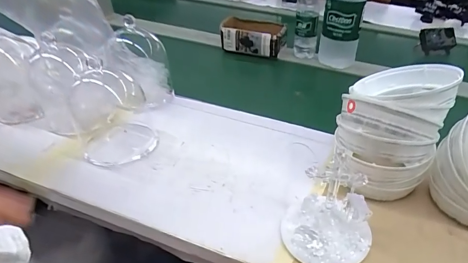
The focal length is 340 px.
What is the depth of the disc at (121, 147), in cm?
64.4
